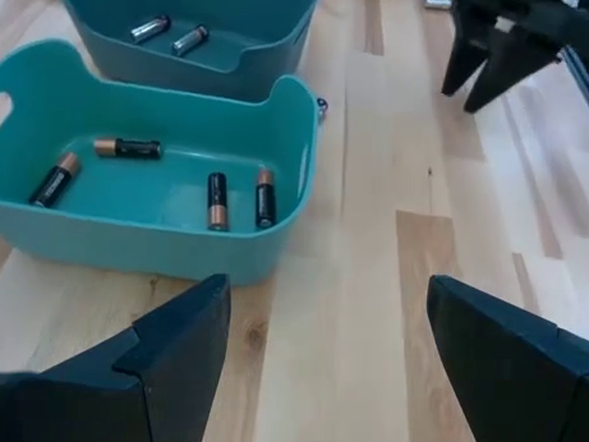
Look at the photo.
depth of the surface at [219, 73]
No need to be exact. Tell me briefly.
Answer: The depth of the surface at [219, 73] is 33 cm.
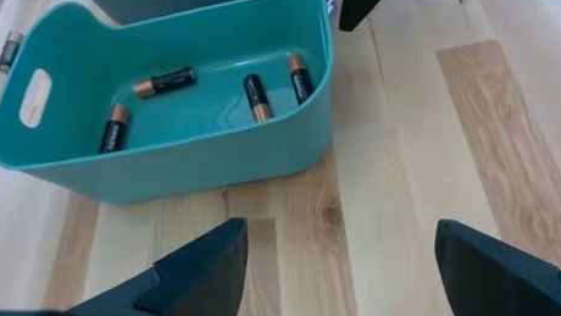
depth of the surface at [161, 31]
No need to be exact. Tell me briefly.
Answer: The depth of the surface at [161, 31] is 31 cm.
